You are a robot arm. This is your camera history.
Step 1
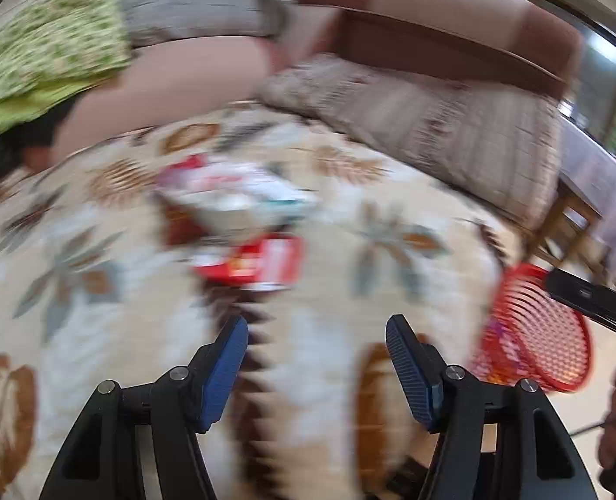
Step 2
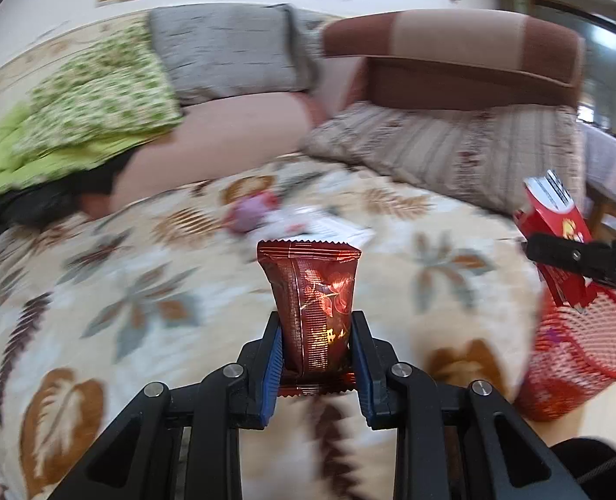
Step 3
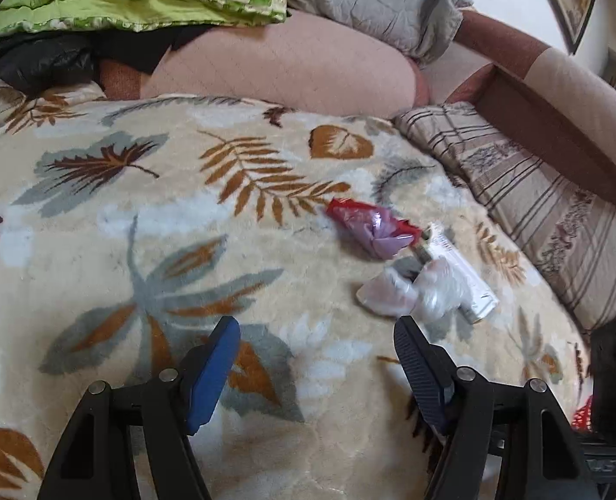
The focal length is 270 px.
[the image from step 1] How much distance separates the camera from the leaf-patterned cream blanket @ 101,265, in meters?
0.221
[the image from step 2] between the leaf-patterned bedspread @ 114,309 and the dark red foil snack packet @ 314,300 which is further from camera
leaf-patterned bedspread
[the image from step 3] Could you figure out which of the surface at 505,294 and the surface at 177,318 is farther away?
surface at 505,294
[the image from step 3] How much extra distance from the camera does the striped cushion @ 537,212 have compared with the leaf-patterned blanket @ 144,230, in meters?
0.242
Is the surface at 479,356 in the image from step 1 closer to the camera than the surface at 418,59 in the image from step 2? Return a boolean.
True
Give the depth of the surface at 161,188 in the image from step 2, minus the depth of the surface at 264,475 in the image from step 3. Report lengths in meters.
0.480
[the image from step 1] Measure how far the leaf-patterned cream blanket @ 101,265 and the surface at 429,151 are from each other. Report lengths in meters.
0.550
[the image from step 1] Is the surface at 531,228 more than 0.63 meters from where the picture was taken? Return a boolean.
False
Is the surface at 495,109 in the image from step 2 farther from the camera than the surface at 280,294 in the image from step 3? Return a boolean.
True
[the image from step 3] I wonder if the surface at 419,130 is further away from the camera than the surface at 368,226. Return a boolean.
True
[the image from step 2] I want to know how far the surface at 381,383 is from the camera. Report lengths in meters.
0.073
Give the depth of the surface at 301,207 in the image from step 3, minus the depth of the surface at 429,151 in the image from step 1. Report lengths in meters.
-0.212
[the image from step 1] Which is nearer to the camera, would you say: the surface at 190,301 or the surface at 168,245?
surface at 190,301
